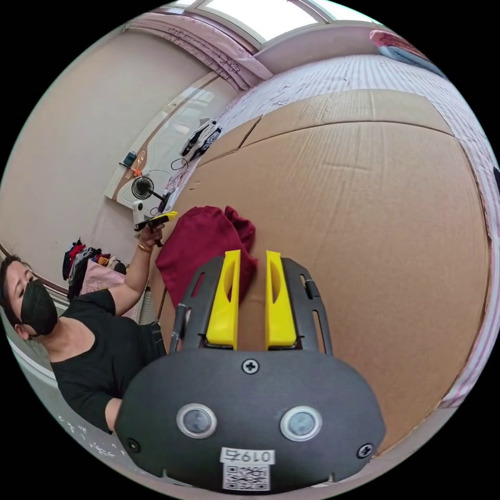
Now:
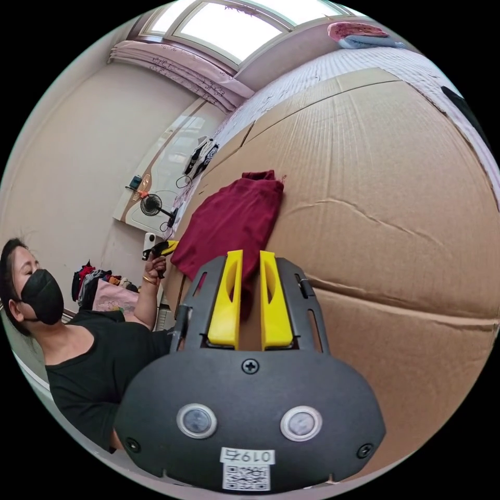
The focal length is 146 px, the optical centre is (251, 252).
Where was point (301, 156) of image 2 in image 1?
[292, 221]
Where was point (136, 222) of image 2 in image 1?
[127, 201]
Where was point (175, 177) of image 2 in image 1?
[172, 156]
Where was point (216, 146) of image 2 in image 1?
[219, 130]
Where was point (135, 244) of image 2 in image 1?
[126, 223]
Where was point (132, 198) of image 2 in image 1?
[124, 176]
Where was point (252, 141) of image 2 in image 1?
[251, 148]
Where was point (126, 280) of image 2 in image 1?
[115, 259]
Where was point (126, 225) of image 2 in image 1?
[117, 204]
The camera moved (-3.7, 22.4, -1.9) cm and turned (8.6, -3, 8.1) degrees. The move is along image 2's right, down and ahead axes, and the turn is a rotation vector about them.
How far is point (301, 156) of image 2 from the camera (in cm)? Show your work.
Match in image 1: (292, 221)
Lens distortion: too large to triangulate
Depth by eye ≈ 33.3 cm
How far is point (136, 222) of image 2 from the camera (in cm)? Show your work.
Match in image 1: (127, 201)
Lens distortion: too large to triangulate
Depth by eye ≈ 176.5 cm
